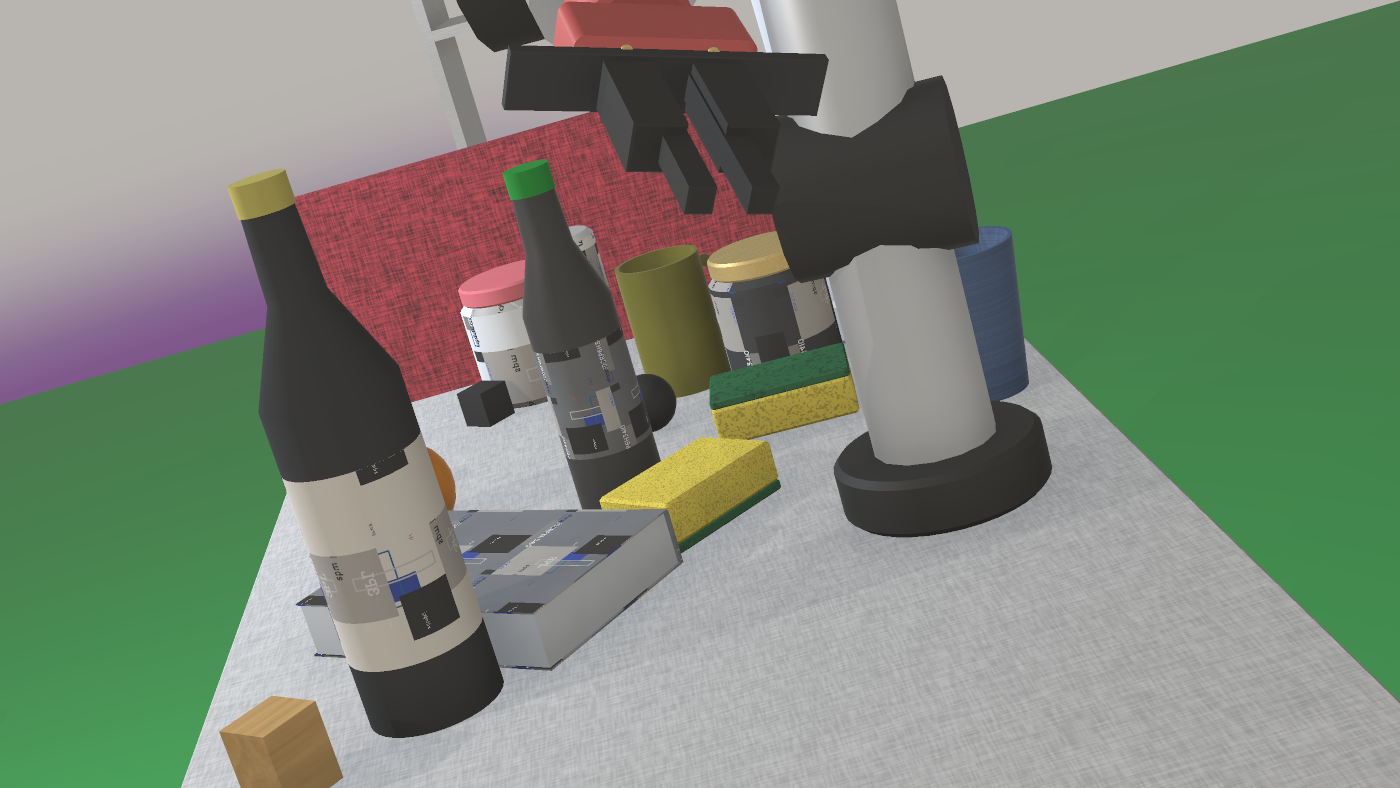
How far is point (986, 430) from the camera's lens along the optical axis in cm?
110.2

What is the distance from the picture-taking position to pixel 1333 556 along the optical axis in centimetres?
258.9

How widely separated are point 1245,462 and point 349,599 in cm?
221.8

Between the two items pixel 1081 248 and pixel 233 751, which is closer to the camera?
pixel 233 751

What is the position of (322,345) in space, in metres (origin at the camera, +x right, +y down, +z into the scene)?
(-0.190, -0.024, 0.967)

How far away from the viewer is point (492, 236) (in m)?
1.933

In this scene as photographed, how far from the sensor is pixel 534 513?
119.3cm

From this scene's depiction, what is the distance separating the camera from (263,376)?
0.982 m

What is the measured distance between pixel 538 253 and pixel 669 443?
0.680 ft

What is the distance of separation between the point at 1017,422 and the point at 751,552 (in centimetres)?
17.3

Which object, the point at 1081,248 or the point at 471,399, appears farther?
the point at 1081,248

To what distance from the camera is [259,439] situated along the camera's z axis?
4.708 m

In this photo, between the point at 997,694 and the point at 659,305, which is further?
the point at 659,305

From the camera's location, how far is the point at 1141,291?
3920 millimetres

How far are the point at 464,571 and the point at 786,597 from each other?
0.581 feet

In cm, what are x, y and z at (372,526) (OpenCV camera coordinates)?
(-16.8, 6.8, 98.2)

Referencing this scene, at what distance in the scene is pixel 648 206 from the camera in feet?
6.362
